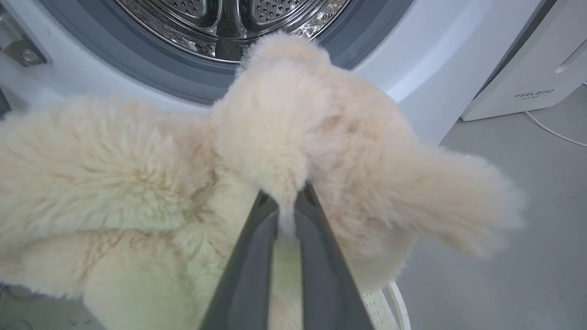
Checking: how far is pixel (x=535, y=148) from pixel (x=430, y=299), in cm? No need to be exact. 58cm.
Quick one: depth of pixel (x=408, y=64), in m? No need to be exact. 0.27m.
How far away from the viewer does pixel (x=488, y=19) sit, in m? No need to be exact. 0.22m.
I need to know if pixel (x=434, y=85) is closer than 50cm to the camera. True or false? True.
